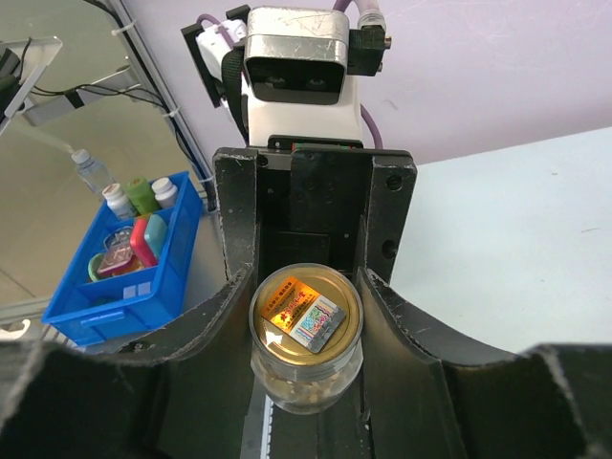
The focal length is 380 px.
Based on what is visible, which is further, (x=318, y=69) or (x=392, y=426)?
(x=318, y=69)

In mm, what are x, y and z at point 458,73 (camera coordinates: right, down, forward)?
(274, -294, 686)

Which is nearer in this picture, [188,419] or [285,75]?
[188,419]

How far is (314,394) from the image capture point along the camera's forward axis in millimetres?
137

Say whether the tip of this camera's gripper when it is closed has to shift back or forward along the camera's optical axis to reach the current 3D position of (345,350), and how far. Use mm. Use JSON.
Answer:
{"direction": "back", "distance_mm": 26}

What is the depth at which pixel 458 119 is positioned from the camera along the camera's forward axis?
2.451 feet

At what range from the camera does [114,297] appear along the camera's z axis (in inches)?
26.26

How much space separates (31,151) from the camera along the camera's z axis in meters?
0.787

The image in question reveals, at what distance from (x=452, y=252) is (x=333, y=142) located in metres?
0.443

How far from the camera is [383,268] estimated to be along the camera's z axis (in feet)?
0.648

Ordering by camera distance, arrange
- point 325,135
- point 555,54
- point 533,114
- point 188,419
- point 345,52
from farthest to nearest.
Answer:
1. point 533,114
2. point 555,54
3. point 325,135
4. point 345,52
5. point 188,419

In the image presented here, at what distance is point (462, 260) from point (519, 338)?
0.143 metres

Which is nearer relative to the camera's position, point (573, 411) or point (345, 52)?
point (573, 411)

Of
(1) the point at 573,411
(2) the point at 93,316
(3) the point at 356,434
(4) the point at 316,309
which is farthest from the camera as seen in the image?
(2) the point at 93,316

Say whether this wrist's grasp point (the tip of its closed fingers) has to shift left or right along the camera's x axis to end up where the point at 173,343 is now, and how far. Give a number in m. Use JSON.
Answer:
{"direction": "left", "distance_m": 0.026}

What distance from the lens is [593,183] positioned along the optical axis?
23.97 inches

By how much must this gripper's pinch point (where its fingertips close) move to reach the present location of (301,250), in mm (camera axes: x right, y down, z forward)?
(-4, -7, 63)

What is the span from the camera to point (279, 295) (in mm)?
135

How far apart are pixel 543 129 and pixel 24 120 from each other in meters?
1.051

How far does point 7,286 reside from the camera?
999 mm

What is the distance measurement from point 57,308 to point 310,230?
581mm

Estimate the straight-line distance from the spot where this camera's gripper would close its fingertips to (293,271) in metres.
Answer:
0.010

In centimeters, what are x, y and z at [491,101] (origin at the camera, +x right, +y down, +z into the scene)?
(35.3, -25.3, 72.1)

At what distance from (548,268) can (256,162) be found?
1.630 feet

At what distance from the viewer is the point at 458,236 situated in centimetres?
60.2

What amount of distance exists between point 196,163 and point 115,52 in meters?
0.248

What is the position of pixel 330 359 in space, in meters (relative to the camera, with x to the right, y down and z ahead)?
(0.007, 0.041, 0.121)
